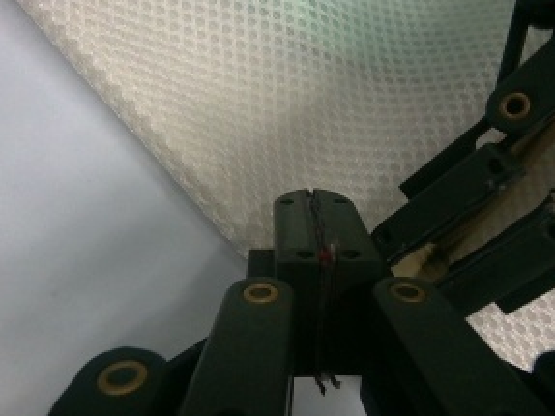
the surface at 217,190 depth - 118 millimetres.
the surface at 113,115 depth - 125 millimetres.
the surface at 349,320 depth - 74 millimetres.
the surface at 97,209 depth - 114 millimetres.
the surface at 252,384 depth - 51 millimetres.
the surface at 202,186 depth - 117 millimetres.
